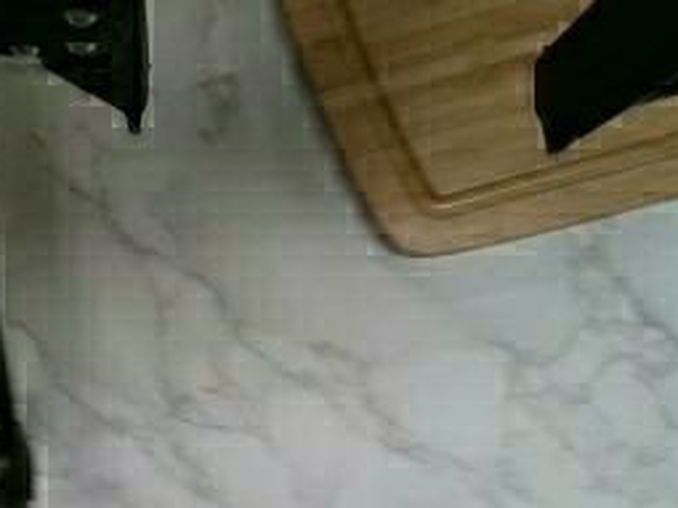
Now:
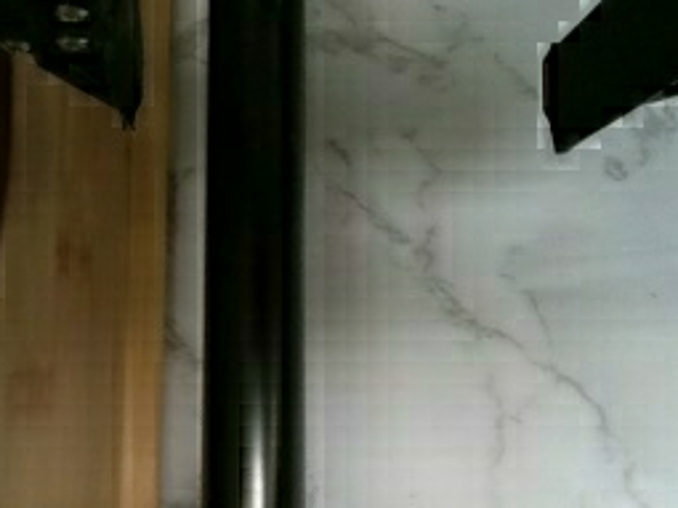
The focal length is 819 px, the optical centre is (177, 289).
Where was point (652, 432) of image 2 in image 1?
[246, 298]
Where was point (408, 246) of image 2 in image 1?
[91, 201]
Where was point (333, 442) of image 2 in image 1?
[62, 339]
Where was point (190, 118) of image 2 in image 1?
out of view
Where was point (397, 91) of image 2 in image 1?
[72, 99]
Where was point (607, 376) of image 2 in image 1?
[218, 269]
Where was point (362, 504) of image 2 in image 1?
[85, 374]
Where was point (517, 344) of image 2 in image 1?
[164, 257]
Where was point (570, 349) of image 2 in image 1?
[195, 256]
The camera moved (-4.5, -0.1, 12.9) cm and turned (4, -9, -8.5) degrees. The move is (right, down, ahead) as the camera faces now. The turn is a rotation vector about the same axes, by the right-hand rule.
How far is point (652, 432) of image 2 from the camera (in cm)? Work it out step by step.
Match in image 1: (246, 298)
Lens distortion: small
Without the rotation = (246, 298) rotated by (-4, 9, 8.5) degrees = (372, 376)
Shift in x = 372 - 652 = -280 px
Pixels from centre = 372 - 177 = 195 px
Depth = (focal length * move right - pixels from centre * move ahead) / shift = (819 * (-4.5) - 195 * 12.9) / (-280) = (-3685.5 - 2515.5) / (-280) = -6201 / (-280) = 22.1 cm
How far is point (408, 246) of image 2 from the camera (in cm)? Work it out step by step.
Match in image 1: (91, 201)
Lens distortion: small
Without the rotation = (91, 201) rotated by (-4, 9, 8.5) degrees = (229, 256)
Shift in x = 229 - 408 = -179 px
Pixels from centre = 229 - 177 = 52 px
Depth = (focal length * move right - pixels from centre * move ahead) / shift = (819 * (-4.5) - 52 * 12.9) / (-179) = (-3685.5 - 670.8) / (-179) = -4356.3 / (-179) = 24.3 cm
